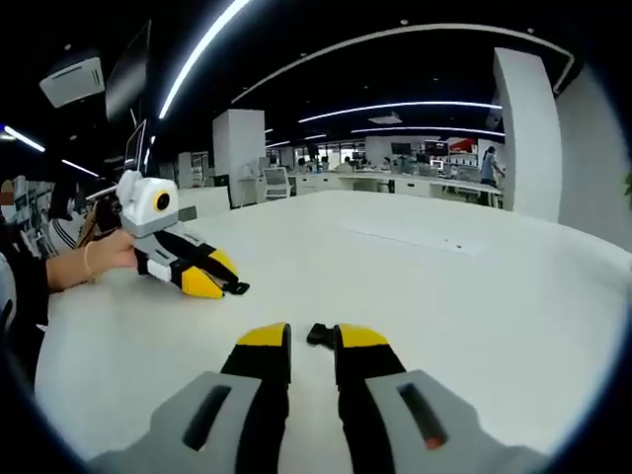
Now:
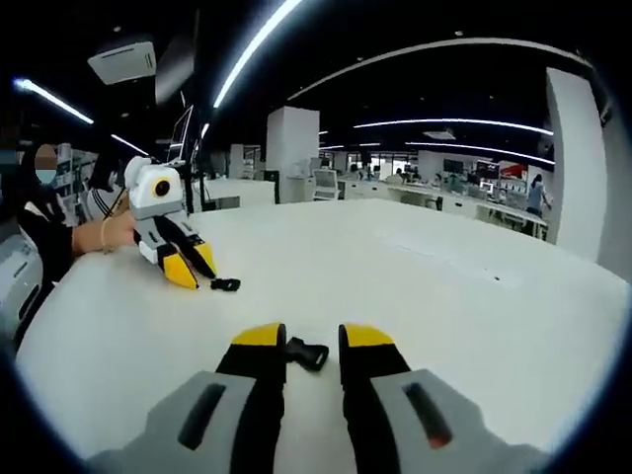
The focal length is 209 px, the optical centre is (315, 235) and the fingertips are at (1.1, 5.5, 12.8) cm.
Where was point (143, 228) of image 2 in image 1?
[147, 246]
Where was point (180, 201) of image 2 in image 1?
[176, 213]
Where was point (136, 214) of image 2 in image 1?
[137, 232]
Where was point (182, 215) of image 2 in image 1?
[180, 227]
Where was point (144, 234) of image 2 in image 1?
[151, 252]
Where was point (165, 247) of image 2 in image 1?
[178, 262]
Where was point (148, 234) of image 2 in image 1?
[155, 251]
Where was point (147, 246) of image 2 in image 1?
[158, 264]
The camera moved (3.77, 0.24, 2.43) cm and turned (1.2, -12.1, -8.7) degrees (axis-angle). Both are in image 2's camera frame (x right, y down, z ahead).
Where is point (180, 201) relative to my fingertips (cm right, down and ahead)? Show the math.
Same point in image 1: (176, 213)
Lens distortion: too large to triangulate
Estimated depth ≈ 25.0 cm
Right of the camera ≈ -19.3 cm
Down from the camera ≈ -4.8 cm
From the fingertips = (right, down, depth) - fingertips = (-19.3, -4.8, 25.0) - (1.1, 5.5, 12.8) = (-20.4, -10.3, 12.2) cm
If I closed now, would that point be between the fingertips? no
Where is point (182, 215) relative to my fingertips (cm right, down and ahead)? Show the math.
Same point in image 1: (180, 227)
Lens distortion: too large to triangulate
Estimated depth ≈ 25.5 cm
Right of the camera ≈ -19.2 cm
Down from the camera ≈ -2.9 cm
From the fingertips = (right, down, depth) - fingertips = (-19.2, -2.9, 25.5) - (1.1, 5.5, 12.8) = (-20.3, -8.4, 12.7) cm
If I closed now, would that point be between the fingertips? no
